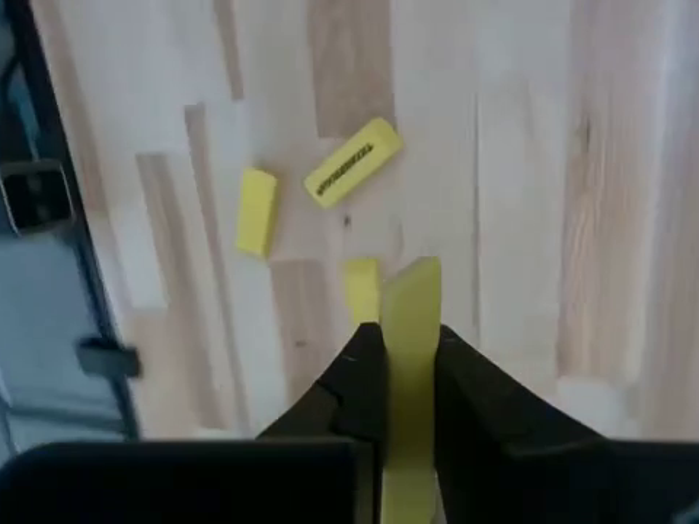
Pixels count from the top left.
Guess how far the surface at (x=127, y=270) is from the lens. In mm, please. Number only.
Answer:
351
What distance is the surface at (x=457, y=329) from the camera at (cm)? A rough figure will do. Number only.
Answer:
29
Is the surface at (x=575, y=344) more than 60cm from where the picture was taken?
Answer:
No
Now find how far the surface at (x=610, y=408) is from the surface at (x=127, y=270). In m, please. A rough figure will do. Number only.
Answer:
0.34
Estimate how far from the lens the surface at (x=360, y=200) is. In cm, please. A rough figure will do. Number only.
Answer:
28
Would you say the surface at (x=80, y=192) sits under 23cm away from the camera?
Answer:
No
